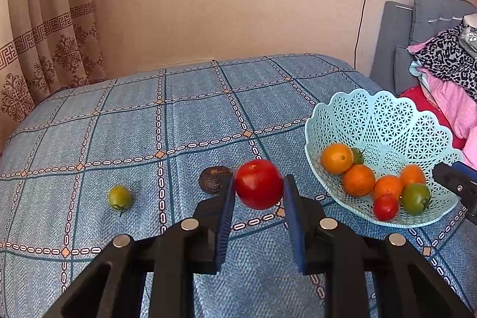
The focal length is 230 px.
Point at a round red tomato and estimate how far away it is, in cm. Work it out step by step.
Location: (259, 185)
Endpoints: (247, 162), (270, 207)
Span in pixels = √((270 − 247)² + (207 − 162)²) = 51 px
True span ≈ 2.9 cm
Depth = focal length × true span ÷ span in pixels = 230 × 2.9 ÷ 51 = 13.1 cm
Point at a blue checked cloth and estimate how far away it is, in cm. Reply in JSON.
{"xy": [186, 119], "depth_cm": 34.4}
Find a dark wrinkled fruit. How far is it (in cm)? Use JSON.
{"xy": [215, 178], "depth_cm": 23.3}
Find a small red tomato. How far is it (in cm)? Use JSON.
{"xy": [385, 207], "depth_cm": 18.8}
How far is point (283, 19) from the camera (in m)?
1.135
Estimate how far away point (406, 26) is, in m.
1.218
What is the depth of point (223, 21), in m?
1.054
